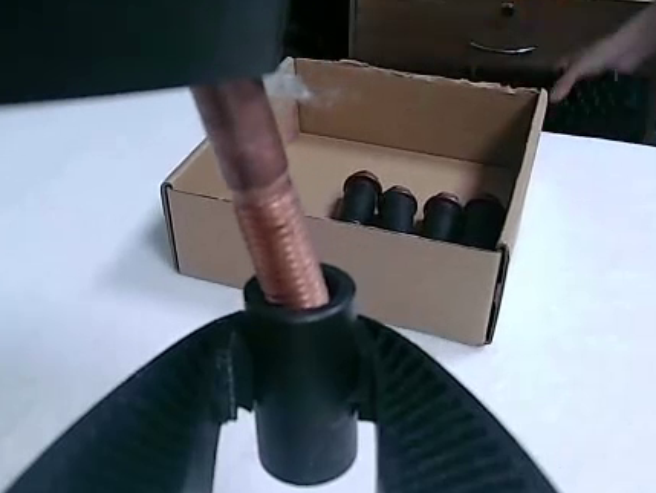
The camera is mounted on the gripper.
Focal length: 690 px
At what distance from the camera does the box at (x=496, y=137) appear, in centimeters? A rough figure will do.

39cm

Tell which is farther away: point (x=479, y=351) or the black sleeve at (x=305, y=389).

Point (x=479, y=351)

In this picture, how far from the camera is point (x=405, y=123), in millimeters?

406mm

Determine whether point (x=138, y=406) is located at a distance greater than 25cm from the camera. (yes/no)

No

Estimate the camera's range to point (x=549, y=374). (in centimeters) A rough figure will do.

28cm

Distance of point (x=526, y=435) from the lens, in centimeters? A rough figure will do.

25cm

